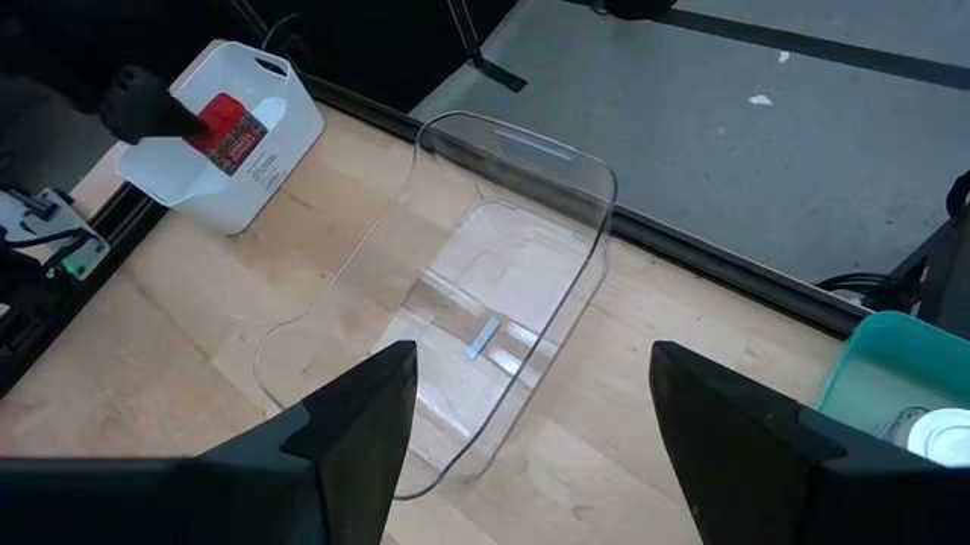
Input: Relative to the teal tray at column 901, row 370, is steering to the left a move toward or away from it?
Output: away from
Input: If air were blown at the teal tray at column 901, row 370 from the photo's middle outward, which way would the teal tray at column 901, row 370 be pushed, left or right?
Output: right
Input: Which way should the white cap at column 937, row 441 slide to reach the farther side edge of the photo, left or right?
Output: left
